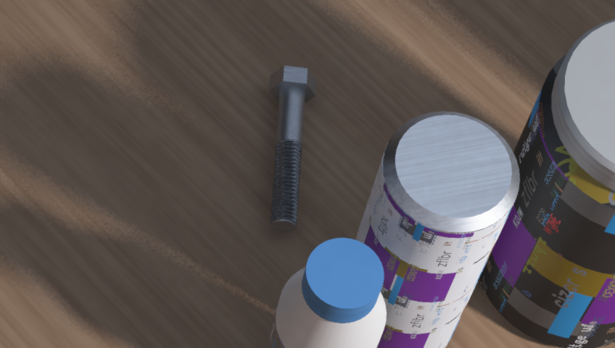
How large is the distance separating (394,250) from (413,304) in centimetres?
3.6

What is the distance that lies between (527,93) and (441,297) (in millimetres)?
175

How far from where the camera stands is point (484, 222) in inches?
28.45

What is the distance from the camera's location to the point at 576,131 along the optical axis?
73.0 cm

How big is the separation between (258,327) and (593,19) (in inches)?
9.39

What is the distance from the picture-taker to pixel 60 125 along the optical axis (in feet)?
2.86

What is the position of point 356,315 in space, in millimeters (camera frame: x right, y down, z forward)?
(19, 54, 732)

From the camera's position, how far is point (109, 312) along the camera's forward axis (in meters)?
0.83

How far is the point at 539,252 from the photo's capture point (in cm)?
79.1

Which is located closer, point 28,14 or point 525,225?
point 525,225

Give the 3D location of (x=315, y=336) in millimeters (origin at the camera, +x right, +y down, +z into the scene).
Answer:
(3, 63, 743)

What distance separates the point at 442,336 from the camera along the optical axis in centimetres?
81.2

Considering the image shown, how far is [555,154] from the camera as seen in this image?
0.74 meters

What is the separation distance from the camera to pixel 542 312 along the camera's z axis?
82.2 centimetres

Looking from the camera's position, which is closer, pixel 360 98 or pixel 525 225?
pixel 525 225

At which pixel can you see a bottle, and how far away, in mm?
[332, 300], 725 mm

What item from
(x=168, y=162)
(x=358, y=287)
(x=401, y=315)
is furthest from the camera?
(x=168, y=162)

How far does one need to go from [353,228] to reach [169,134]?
94 mm
